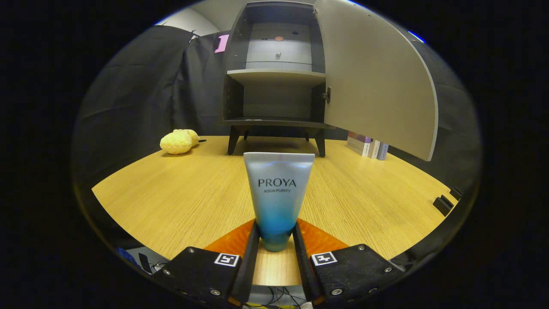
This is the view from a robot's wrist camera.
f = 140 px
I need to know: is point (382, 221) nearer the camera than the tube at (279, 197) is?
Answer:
no
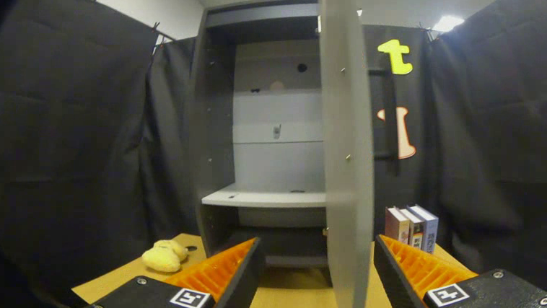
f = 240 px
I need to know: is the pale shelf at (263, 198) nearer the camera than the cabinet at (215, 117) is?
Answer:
yes
